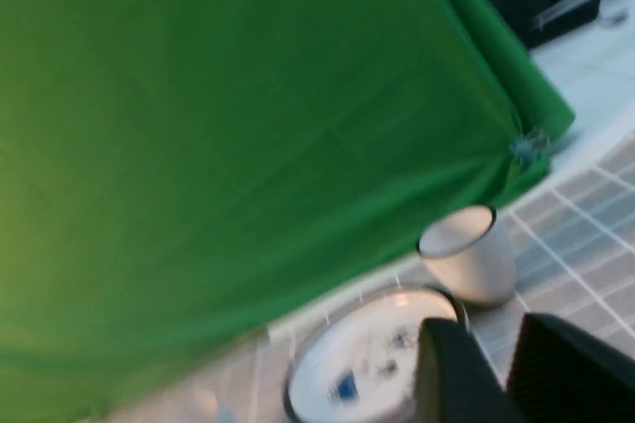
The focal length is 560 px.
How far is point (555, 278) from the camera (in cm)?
48.4
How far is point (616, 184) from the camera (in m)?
0.547
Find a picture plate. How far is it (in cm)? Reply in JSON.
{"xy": [363, 356], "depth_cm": 54.3}
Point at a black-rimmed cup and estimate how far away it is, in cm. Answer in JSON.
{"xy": [469, 256], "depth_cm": 47.7}
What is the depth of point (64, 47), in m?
0.628
